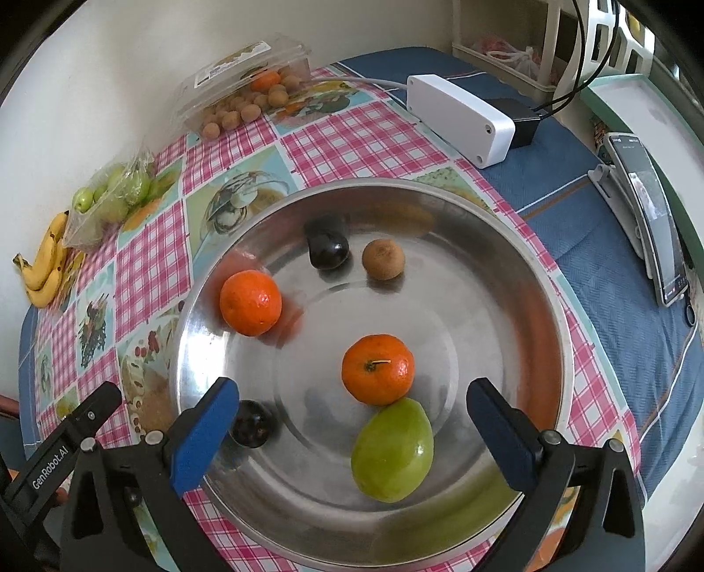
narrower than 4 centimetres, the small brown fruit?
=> yes
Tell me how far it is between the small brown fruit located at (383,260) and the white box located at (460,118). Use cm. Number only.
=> 14.7
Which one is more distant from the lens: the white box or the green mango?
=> white box
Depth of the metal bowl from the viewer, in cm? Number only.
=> 12.7
